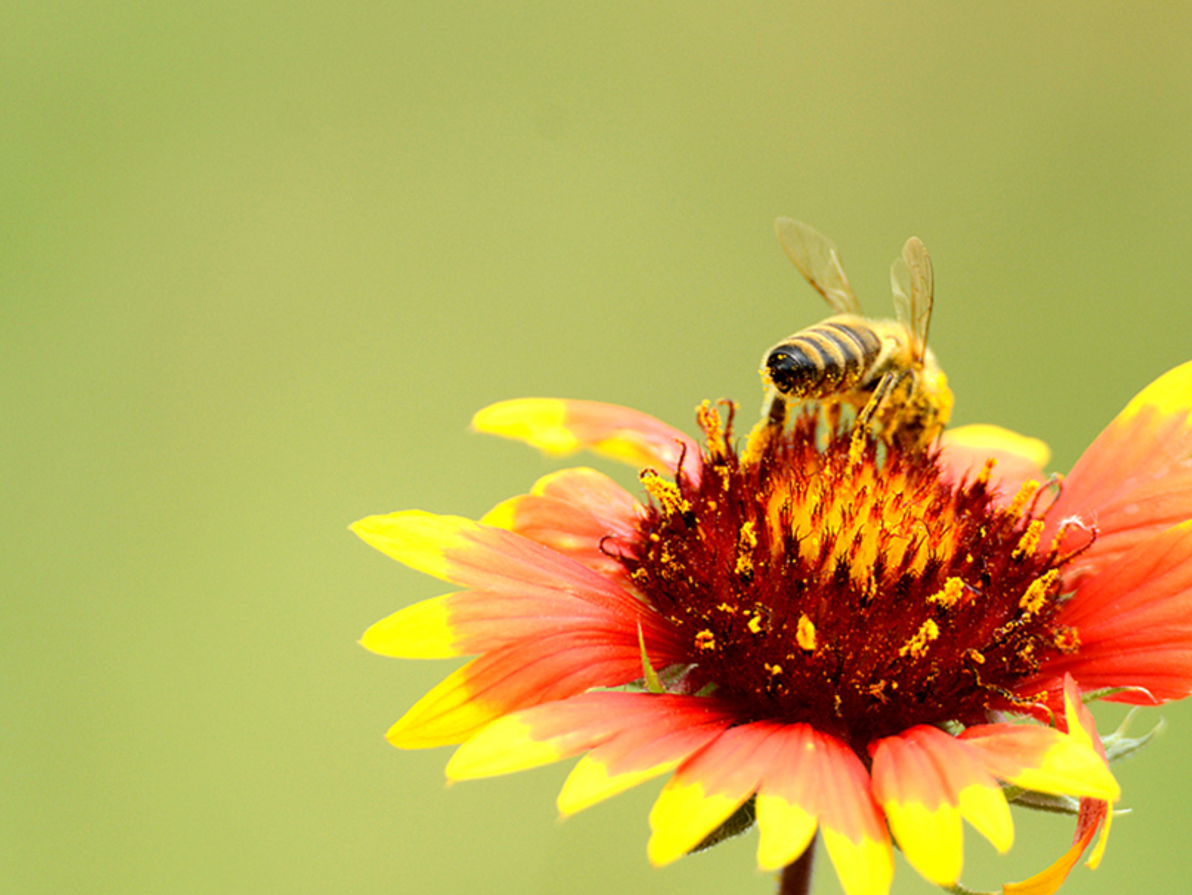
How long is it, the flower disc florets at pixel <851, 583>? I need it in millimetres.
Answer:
25
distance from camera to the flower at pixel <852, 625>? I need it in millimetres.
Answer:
121
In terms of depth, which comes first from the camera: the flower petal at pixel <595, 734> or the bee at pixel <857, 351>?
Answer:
flower petal
